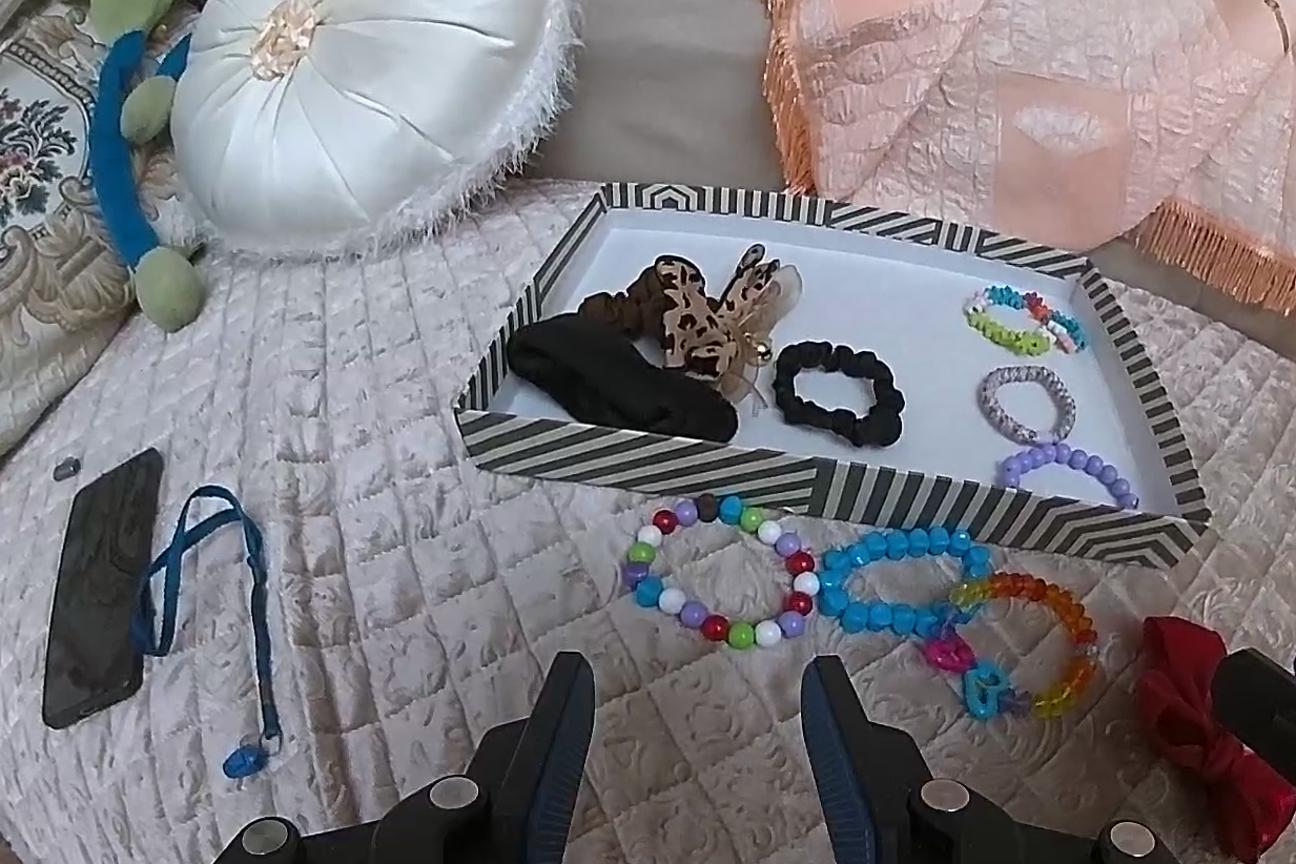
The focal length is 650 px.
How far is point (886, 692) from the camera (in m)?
0.211
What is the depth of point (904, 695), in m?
0.211
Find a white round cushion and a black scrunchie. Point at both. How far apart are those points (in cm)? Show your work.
White round cushion: at (377, 58), depth ≈ 31.8 cm
Black scrunchie: at (880, 428), depth ≈ 27.5 cm
Offset across the image ≈ 40.2 cm
Depth offset = 31.8 − 27.5 = 4.3 cm
Straight-line distance = √(offset across the image² + depth offset²) = √(40.2² + 4.3²) = 40.4 cm
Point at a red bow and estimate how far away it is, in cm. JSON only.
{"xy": [1207, 745], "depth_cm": 16.7}
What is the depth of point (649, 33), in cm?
41.1
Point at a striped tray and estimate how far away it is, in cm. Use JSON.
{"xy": [512, 443], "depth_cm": 25.5}
